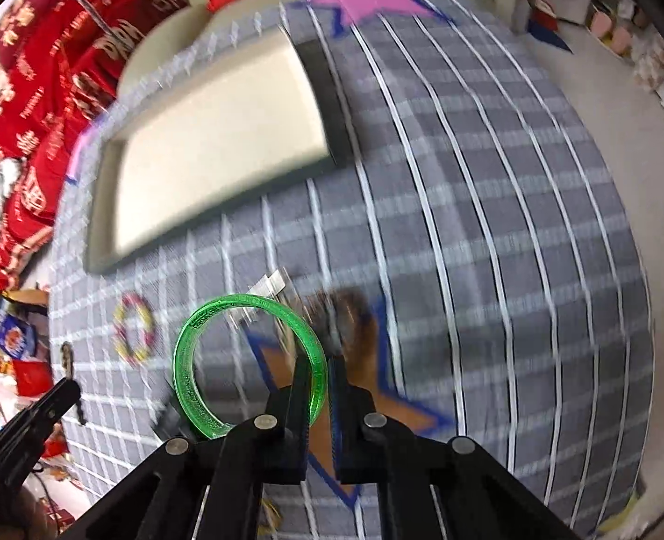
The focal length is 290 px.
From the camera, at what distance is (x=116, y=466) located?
9.40 inches

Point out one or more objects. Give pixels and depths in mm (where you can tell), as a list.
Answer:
- silver clip (273, 283): 223 mm
- green translucent bangle (188, 348)
- brown coil tie (343, 311)

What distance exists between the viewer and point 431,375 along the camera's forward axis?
7.26 inches

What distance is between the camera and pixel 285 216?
0.232 meters

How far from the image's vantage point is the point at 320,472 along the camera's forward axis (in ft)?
0.614

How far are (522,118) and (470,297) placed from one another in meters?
0.183

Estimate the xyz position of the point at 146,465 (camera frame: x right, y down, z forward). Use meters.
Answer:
(-0.047, 0.049, 0.049)

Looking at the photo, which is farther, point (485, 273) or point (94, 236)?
point (94, 236)

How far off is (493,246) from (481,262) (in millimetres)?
16

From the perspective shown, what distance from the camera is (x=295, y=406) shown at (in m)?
0.084

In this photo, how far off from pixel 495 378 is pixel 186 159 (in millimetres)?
355

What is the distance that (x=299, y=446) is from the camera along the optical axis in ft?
0.220

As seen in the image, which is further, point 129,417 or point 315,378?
point 129,417

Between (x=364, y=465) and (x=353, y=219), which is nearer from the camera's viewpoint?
(x=364, y=465)

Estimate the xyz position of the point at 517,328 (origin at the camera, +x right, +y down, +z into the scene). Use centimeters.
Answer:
(13.5, 4.0, 17.4)

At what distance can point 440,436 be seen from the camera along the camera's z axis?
6.82 inches

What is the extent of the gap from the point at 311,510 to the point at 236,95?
42.8 cm

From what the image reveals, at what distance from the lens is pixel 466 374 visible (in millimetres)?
178
